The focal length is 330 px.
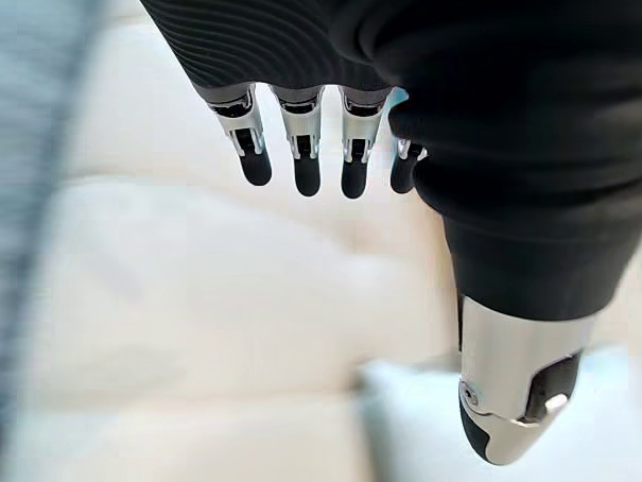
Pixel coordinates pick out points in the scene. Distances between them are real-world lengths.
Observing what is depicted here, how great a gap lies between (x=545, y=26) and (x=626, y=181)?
27 millimetres

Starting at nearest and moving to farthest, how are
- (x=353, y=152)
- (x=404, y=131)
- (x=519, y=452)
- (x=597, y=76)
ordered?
(x=597, y=76), (x=404, y=131), (x=519, y=452), (x=353, y=152)

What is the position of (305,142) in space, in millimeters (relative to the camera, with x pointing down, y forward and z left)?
(-46, 160, 7)

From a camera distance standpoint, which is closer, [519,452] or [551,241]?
[551,241]

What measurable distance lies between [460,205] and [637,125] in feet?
0.088

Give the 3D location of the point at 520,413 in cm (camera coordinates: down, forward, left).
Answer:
(4.4, 8.2, -5.1)

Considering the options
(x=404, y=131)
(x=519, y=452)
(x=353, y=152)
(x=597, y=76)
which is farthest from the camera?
(x=353, y=152)

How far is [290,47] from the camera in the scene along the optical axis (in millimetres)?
82

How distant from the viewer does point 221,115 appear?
0.448 ft

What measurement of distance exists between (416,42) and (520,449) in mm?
108

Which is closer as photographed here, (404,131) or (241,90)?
(404,131)

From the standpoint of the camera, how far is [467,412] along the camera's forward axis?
94 mm

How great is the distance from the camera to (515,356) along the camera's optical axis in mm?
72

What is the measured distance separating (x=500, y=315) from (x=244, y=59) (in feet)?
0.280

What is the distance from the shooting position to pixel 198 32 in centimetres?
7.8

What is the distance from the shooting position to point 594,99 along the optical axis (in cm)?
4.7

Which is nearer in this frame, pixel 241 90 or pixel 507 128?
pixel 507 128

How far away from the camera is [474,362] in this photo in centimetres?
8.0

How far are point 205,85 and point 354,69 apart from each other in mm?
44

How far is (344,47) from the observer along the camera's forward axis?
6.9 cm

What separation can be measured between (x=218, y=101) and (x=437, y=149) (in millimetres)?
85

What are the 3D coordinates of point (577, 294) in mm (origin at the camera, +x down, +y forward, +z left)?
(10, 57, -45)

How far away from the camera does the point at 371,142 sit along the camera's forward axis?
0.534 ft
